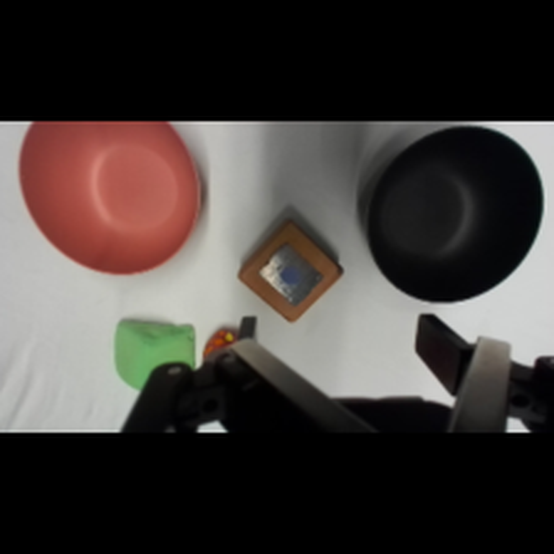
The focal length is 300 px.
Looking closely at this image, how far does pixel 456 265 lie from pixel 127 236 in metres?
0.396

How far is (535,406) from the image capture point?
0.099 m

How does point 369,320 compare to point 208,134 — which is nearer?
point 208,134

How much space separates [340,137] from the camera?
33.7 cm

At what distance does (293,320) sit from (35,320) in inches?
13.32

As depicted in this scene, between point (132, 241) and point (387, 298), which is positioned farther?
point (387, 298)

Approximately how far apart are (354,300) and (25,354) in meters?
0.449

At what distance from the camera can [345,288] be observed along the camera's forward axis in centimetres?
38.4

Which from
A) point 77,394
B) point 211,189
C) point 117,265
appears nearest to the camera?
point 117,265

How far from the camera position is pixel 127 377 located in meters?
0.381

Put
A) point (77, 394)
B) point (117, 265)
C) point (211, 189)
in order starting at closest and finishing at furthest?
point (117, 265) < point (211, 189) < point (77, 394)

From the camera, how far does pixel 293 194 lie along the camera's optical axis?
1.159 ft

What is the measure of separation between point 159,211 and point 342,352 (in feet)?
0.973

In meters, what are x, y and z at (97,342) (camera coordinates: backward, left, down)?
(-0.403, 0.243, 0.083)

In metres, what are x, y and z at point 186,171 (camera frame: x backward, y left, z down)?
(-0.338, 0.103, -0.124)

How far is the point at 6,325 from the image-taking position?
395mm

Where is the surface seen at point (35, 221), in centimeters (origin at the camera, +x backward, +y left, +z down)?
(-30.4, 24.7, -6.1)

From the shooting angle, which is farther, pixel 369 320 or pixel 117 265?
pixel 369 320

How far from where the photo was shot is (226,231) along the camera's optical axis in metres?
0.364

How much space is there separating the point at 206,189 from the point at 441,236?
0.288m

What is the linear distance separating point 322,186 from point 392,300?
17.0 cm

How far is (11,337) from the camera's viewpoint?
1.311 feet

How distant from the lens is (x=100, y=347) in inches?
15.94
